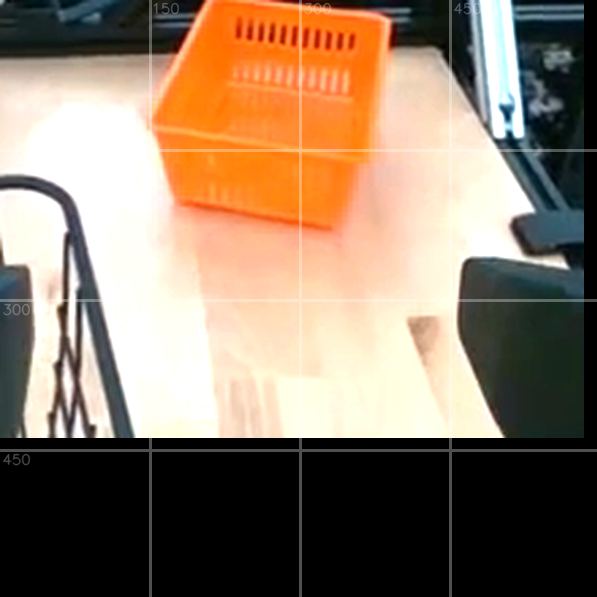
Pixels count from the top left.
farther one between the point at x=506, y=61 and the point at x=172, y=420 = the point at x=506, y=61
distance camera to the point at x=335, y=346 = 16.2 inches
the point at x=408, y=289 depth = 17.5 inches
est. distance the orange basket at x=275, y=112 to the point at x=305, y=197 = 4.2 inches
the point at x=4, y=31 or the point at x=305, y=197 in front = the point at x=305, y=197
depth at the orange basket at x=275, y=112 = 21.4 inches
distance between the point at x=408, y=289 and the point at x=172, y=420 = 5.4 inches
